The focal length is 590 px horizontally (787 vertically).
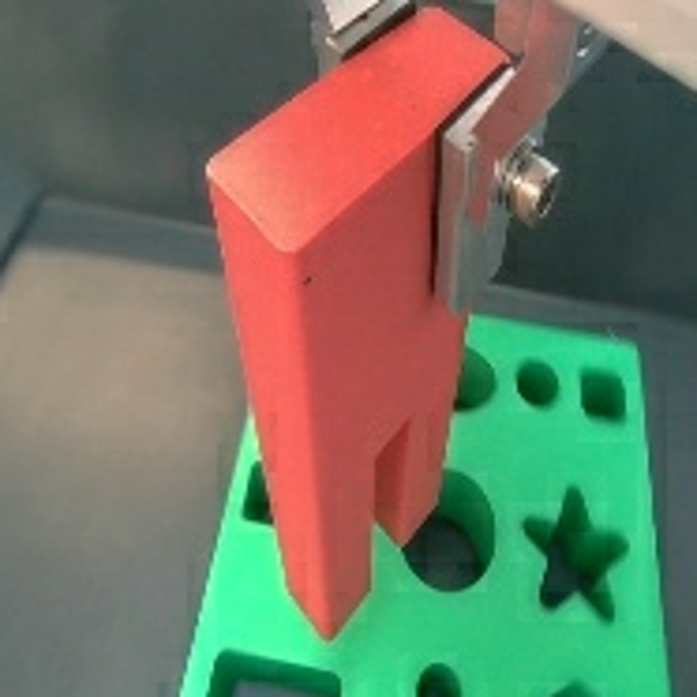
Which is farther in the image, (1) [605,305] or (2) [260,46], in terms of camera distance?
(1) [605,305]

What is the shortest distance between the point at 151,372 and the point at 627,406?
1.020ft

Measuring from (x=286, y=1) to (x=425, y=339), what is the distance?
10.71 inches

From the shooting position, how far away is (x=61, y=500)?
373mm

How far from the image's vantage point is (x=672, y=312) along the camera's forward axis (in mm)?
419

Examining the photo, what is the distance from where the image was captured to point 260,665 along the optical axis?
294 mm

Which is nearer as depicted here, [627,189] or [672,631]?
[672,631]

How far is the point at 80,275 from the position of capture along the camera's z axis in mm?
453

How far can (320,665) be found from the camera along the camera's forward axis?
27.9 centimetres

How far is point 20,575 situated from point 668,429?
41.5cm

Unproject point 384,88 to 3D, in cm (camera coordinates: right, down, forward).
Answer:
(0.7, -3.8, 11.4)

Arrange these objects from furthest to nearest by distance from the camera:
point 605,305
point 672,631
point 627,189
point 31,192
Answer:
point 31,192
point 605,305
point 627,189
point 672,631

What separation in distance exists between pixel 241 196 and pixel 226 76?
0.321 metres

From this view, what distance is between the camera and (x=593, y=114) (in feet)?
1.183

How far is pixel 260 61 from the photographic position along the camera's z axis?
0.386 metres

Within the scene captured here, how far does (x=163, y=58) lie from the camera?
0.399 metres

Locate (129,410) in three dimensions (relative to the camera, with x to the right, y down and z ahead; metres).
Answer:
(-0.146, 0.031, 0.401)

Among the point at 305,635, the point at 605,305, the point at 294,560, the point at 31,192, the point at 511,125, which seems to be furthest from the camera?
the point at 31,192

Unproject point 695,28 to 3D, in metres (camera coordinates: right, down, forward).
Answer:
(0.040, -0.028, 0.065)

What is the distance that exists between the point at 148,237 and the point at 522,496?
32.1 cm

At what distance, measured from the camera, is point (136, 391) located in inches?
16.02

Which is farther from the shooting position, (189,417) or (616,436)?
(189,417)

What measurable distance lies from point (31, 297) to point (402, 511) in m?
0.355
